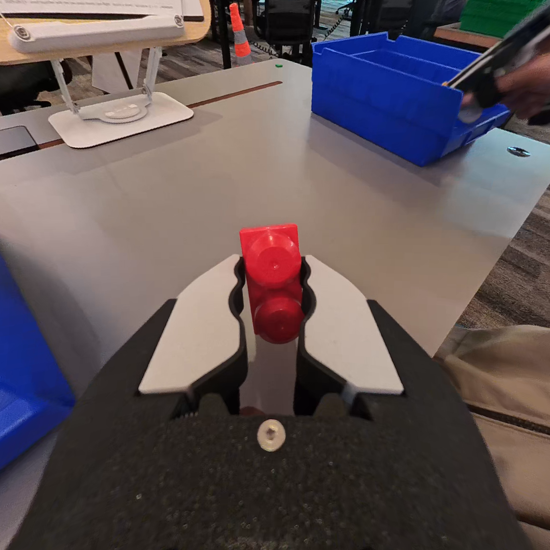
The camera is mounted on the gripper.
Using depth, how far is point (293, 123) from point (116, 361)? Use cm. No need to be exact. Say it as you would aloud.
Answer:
Fifty-one centimetres
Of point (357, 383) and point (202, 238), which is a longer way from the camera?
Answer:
Point (202, 238)
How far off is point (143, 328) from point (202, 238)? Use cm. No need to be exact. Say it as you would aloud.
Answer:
Twenty centimetres
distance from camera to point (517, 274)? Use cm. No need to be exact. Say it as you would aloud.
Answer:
One hundred seventeen centimetres
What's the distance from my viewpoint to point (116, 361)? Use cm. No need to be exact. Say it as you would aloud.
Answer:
Seven centimetres
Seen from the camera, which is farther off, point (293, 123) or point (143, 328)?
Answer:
Point (293, 123)
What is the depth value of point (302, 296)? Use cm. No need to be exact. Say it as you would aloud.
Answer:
Ten centimetres
